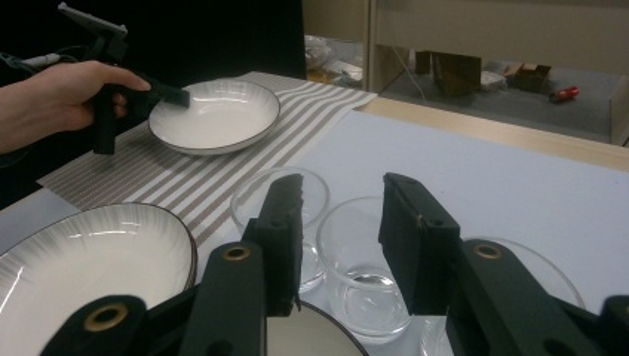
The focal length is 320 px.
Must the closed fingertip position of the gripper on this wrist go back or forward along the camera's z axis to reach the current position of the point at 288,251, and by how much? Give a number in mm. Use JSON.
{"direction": "back", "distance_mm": 36}

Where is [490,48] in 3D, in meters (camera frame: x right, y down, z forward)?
(0.787, -0.585, 1.435)

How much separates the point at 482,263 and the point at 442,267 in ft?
0.04

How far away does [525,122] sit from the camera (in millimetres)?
1623

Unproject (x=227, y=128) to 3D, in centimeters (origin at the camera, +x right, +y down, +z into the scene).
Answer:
(-13.1, -7.6, 48.8)

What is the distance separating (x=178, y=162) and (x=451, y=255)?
0.42 m

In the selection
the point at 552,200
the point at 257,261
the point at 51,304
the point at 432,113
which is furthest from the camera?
the point at 432,113

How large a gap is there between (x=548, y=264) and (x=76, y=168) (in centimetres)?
53.4

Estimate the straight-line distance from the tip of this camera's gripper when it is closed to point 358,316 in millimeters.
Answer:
153

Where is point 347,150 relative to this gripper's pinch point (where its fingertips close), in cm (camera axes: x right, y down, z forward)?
(3.4, -4.3, 30.7)

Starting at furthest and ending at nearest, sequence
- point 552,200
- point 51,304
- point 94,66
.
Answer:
point 94,66
point 552,200
point 51,304

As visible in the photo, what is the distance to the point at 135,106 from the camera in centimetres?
43.5

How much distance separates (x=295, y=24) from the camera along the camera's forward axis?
141.3 centimetres

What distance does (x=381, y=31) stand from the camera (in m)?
1.66

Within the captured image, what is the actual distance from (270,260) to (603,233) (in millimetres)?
346

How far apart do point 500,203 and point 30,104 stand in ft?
1.67

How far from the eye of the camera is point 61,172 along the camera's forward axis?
0.44 metres

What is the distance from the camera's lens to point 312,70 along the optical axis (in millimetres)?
2165

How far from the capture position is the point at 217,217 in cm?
34.6

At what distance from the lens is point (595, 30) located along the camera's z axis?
47.55 inches

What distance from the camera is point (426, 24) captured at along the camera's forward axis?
1.52 meters

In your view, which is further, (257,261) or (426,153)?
(426,153)

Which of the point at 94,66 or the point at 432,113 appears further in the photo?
the point at 432,113

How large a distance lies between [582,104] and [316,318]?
2.19 meters

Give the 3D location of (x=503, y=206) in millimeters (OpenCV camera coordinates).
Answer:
(191, 29, 324)

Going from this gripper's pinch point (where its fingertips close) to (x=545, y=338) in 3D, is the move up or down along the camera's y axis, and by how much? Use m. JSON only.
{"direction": "down", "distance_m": 0.017}

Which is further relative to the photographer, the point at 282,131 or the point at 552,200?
the point at 282,131
